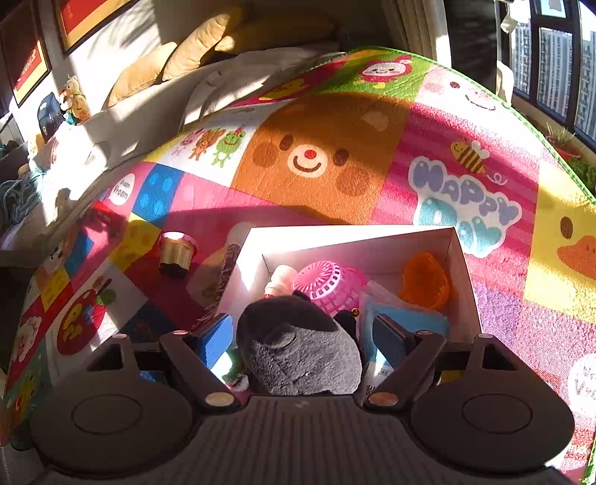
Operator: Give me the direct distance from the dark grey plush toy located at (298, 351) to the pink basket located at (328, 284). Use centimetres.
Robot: The vector from the dark grey plush toy located at (298, 351) to the pink basket located at (328, 284) has a length of 10.0 cm.
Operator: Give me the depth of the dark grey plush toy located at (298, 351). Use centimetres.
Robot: The distance between the lens and the dark grey plush toy located at (298, 351) is 14.3 cm.
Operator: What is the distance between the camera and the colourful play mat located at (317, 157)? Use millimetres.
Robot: From the lens, the colourful play mat located at (317, 157) is about 328 mm away.
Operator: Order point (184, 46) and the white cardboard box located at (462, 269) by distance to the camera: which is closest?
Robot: In the depth comparison of point (184, 46) and the white cardboard box located at (462, 269), the closer one is the white cardboard box located at (462, 269).
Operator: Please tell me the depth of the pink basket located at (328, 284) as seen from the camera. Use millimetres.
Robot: The range from the camera to the pink basket located at (328, 284) is 236 mm.
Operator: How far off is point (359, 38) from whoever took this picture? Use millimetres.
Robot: In camera coordinates, point (359, 38) has a depth of 716 mm.
